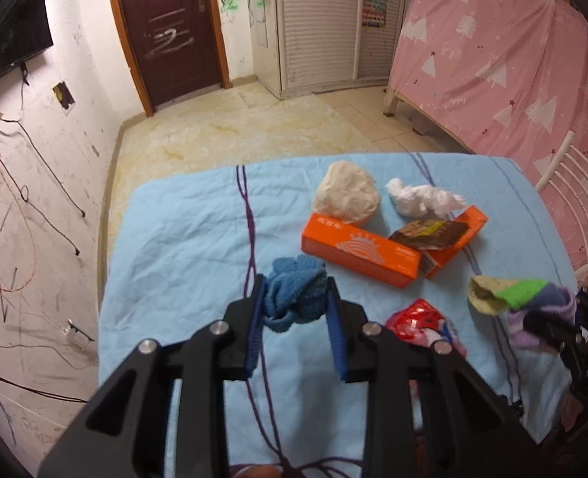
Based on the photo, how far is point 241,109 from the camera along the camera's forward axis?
170.6 cm

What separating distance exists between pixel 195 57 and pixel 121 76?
725 millimetres

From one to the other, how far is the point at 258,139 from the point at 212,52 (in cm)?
119.8

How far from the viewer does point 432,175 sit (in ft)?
0.782

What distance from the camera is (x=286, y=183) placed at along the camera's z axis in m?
0.230

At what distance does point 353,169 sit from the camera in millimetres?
187

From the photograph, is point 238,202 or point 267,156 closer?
point 238,202

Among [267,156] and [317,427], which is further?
[267,156]

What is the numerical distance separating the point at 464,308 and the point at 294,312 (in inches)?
6.22

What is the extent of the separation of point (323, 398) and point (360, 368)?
0.313 ft

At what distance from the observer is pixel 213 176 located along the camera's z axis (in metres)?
0.238

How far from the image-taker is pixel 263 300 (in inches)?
4.04

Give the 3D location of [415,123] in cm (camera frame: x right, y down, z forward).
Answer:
(93.4, -87.5, 151.4)

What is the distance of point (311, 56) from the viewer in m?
1.512

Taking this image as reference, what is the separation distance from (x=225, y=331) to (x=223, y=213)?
0.151 m

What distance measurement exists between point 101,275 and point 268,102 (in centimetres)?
174.9

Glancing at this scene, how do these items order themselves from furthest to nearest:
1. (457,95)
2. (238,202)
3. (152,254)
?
1. (457,95)
2. (238,202)
3. (152,254)

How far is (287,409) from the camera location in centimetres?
12.8

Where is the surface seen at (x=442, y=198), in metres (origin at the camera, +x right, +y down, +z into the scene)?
(0.129, -0.034, 0.178)

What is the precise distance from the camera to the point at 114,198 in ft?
4.121

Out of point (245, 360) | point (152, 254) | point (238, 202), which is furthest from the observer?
point (238, 202)

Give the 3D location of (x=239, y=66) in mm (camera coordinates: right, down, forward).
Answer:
(-540, -1686, 1854)

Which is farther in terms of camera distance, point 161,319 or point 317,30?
point 317,30
